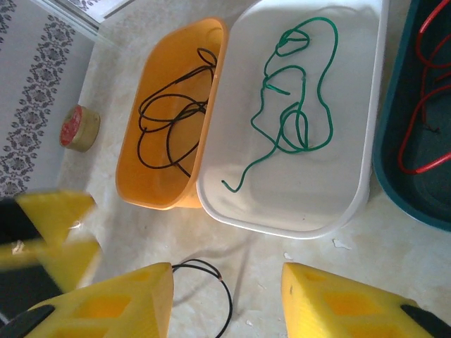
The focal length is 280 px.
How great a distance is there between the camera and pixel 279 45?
0.329 metres

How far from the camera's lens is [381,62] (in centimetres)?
20.5

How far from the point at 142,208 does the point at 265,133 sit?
233 millimetres

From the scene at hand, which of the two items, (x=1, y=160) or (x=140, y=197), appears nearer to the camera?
(x=140, y=197)

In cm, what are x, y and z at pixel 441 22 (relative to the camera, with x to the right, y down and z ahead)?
(18.3, -12.8, 23.4)

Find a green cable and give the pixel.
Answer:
(296,106)

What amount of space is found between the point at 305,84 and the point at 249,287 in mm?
229

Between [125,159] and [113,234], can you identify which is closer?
[125,159]

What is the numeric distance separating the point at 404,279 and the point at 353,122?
0.466ft

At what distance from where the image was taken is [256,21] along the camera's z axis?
31.2cm

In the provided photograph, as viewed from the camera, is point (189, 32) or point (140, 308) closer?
point (140, 308)

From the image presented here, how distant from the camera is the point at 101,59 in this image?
68.4cm

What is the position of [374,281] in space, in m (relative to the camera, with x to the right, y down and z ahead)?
(0.123, 0.090, 0.226)

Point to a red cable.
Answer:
[422, 92]

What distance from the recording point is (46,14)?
704 mm

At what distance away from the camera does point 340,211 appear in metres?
0.253

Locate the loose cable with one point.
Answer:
[230,301]

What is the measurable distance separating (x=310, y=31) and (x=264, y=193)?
19.0cm

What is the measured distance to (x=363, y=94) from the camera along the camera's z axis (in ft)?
0.867

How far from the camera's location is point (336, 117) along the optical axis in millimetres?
277
